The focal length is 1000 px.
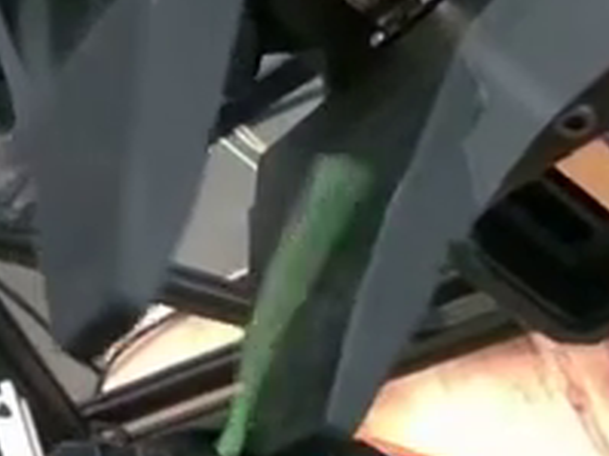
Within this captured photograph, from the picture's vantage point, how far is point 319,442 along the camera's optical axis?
0.347 ft

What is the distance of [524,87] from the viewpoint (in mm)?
140

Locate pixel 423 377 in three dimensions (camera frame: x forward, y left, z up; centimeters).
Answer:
(63.4, -7.1, -9.4)

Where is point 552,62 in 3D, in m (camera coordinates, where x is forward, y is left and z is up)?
(0.141, -0.032, 0.021)

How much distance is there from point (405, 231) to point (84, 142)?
0.040 metres

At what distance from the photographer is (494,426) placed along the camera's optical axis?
580 millimetres

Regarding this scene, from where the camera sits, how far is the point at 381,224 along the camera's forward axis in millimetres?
122

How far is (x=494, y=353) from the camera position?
628 millimetres

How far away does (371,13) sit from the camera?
0.162 m

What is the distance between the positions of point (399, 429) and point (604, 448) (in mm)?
119

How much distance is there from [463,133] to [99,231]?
50 mm

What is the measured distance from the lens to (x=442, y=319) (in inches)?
25.32

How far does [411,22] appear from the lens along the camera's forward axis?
0.158 metres
